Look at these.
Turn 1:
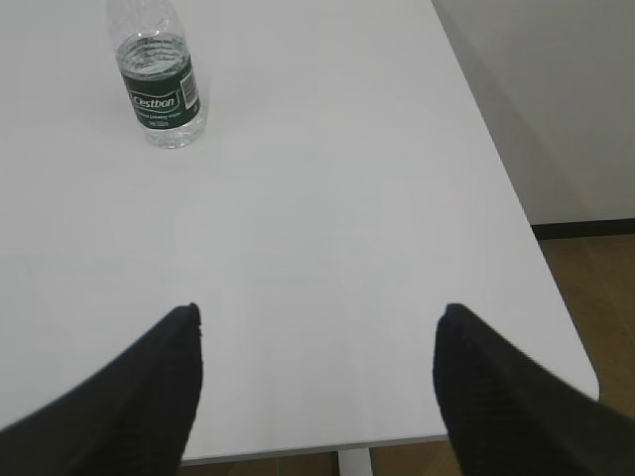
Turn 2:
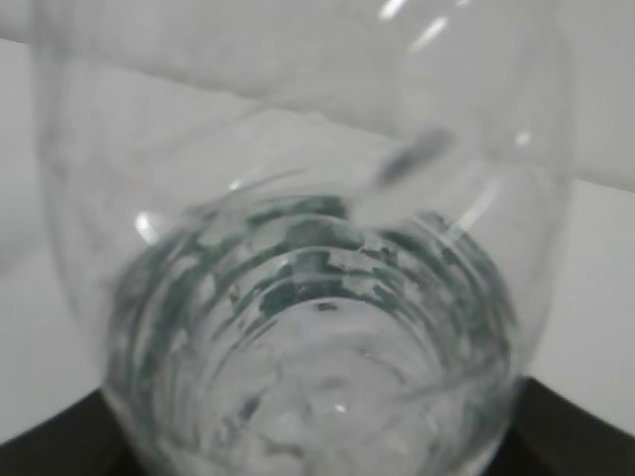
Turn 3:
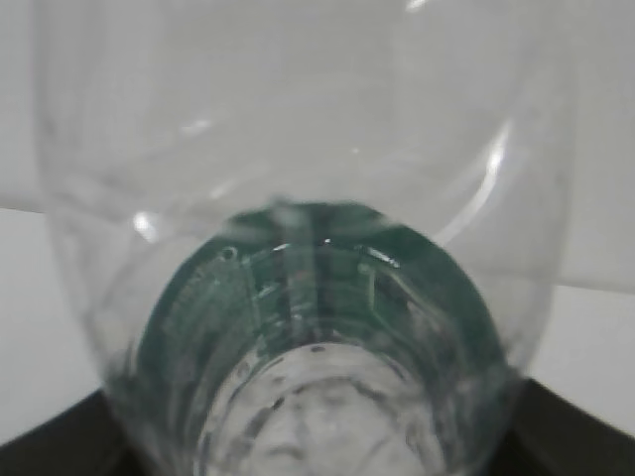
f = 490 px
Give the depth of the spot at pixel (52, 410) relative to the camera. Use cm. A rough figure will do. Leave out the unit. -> 37
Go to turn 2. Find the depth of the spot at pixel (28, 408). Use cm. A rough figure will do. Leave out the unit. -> 24
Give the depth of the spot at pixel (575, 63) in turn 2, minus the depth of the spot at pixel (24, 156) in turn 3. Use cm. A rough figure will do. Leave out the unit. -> -20
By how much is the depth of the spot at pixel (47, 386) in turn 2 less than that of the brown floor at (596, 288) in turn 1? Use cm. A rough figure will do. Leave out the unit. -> 105
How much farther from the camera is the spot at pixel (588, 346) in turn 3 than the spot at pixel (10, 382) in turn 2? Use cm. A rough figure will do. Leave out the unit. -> 19
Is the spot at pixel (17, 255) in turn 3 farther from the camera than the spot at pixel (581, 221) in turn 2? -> yes
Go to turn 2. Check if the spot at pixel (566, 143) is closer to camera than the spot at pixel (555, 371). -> no
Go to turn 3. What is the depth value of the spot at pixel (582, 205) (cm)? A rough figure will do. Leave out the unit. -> 49
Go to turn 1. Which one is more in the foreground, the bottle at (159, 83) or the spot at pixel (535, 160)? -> bottle at (159, 83)
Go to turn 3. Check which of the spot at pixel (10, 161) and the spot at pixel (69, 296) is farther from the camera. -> spot at pixel (10, 161)
